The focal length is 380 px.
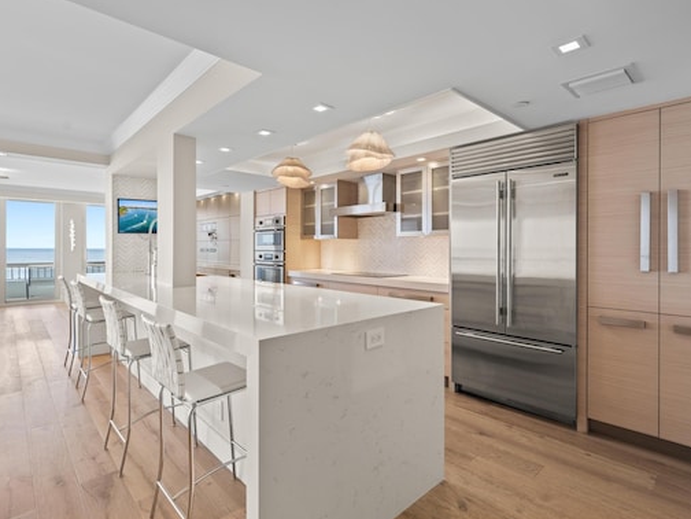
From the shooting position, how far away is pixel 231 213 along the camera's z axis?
7.28m

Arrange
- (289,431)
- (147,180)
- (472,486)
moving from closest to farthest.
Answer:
(289,431) < (472,486) < (147,180)

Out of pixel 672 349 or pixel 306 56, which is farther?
pixel 672 349

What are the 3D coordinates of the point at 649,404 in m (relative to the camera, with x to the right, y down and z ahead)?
(2.01, 0.96, 2.75)

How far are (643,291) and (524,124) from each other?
143 centimetres

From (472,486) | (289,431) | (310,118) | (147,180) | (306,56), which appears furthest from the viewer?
(147,180)

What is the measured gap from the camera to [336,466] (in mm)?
1709

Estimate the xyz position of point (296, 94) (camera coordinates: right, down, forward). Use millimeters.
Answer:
(-311, -1031, 2357)

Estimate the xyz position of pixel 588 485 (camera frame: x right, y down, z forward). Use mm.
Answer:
(1379, 1288, 2344)

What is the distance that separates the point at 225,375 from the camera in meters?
1.94

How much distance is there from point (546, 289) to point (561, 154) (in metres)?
1.03

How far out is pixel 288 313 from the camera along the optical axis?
6.38 feet

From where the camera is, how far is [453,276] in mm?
3659

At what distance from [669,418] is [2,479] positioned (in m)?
4.08

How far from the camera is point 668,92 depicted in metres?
2.46

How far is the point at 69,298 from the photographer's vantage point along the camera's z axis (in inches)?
158

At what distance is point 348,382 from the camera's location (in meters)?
1.76

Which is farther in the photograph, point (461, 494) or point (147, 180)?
point (147, 180)

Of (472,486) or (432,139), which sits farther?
(432,139)

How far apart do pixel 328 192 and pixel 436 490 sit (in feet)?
13.3

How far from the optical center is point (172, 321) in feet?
6.48

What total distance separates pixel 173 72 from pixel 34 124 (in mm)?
2267

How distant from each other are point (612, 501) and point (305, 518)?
172 cm
